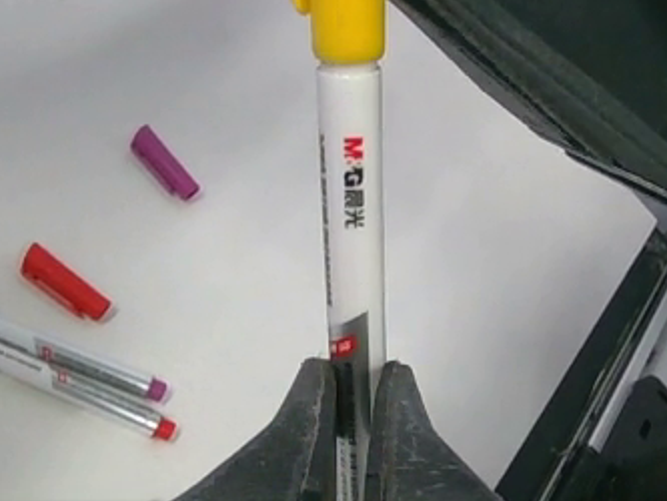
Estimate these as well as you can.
<question>What's the range from the camera to the point at x=143, y=435?</question>
<answer>Roughly 34.0 cm</answer>
<question>I want to know how far the point at x=245, y=159 is from the camera.</question>
<answer>Roughly 44.2 cm</answer>
<question>I'd like the distance from the camera to the point at x=201, y=257.</question>
<answer>Roughly 39.7 cm</answer>
<question>Give the 3D distance separating the point at x=213, y=213 and the point at x=183, y=363.</question>
<answer>Roughly 8.6 cm</answer>
<question>Find the depth of the point at x=213, y=213.</question>
<answer>Roughly 41.3 cm</answer>
<question>Give me the depth of the point at x=45, y=293.</question>
<answer>Roughly 35.1 cm</answer>
<question>Q: distance between the point at x=201, y=257 and the point at x=319, y=311?</question>
<answer>Roughly 6.7 cm</answer>
